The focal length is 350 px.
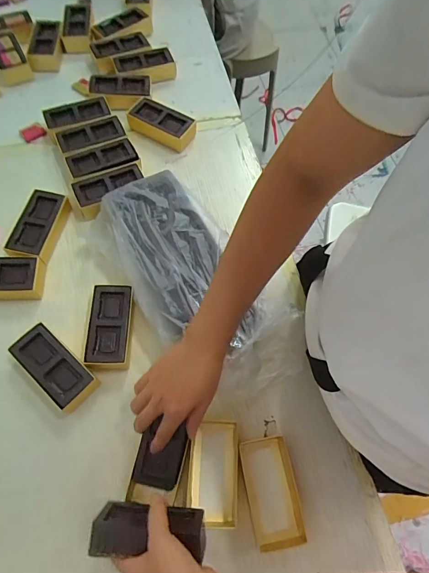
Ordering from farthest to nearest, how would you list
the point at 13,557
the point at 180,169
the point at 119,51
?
the point at 119,51 > the point at 180,169 > the point at 13,557

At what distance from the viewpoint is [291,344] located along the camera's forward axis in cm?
50.0

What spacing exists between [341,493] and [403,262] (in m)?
0.331

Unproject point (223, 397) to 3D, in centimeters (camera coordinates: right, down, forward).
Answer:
(1.2, 14.8, 46.4)

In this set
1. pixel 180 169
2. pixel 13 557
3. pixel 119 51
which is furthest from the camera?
pixel 119 51

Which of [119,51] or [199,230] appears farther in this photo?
[119,51]

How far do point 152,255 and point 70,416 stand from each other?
0.237 m

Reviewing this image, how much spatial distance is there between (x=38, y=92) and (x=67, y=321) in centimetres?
50.0

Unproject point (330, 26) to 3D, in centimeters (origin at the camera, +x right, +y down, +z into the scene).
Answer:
(68.1, -153.1, 222.1)

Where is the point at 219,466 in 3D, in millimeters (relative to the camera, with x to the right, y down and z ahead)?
(6, 226, 433)

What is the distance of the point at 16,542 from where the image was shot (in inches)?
15.40

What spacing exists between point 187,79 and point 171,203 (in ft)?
1.220

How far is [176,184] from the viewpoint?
0.542 meters

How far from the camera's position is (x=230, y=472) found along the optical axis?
432mm

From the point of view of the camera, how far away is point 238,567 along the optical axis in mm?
389

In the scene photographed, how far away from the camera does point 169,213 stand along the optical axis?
1.706ft

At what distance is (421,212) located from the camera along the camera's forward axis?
0.705 feet

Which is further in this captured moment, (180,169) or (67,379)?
(180,169)

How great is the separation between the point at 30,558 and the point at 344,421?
0.388m

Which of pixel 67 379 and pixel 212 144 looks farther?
pixel 212 144

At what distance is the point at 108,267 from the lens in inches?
20.59

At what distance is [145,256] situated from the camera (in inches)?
18.53

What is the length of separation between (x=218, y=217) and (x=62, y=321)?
0.962ft
